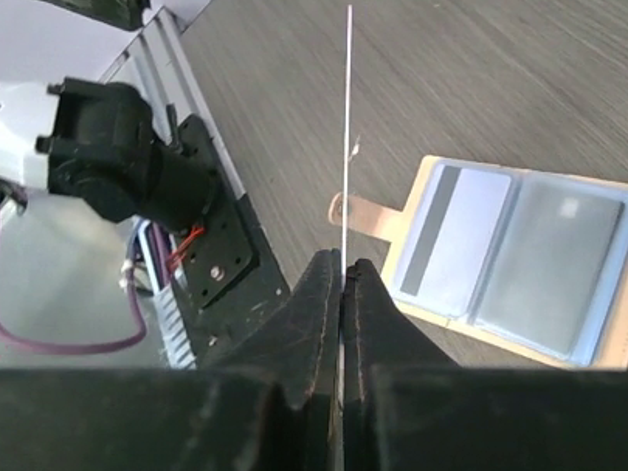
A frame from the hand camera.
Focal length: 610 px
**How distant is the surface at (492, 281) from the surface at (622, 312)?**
71 mm

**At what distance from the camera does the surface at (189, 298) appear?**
516 mm

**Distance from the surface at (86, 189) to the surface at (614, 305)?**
350 mm

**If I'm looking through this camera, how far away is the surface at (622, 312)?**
292 mm

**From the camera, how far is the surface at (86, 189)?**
441 mm

